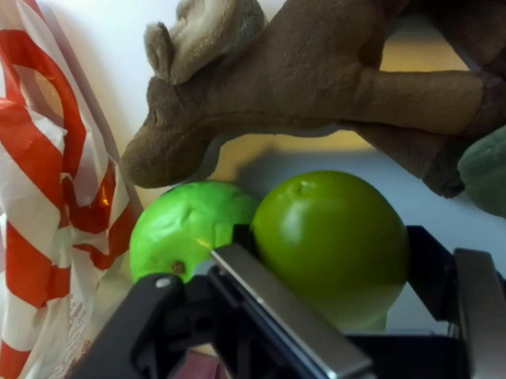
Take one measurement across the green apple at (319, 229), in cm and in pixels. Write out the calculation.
Physical size: about 6.1 cm
Opposite edges: (271, 191), (400, 292)
Size in pixels = sqrt((400 - 271)^2 + (292 - 191)^2) = 164 px
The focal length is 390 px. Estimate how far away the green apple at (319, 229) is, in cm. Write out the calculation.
Depth = focal length * physical size / size in pixels = 390 * 6.1 / 164 = 14.5 cm
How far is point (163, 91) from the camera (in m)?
0.191
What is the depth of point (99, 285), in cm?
21.9
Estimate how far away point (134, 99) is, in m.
0.257
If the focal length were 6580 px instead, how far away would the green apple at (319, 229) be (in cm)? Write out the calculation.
Depth = focal length * physical size / size in pixels = 6580 * 6.1 / 164 = 244.7 cm
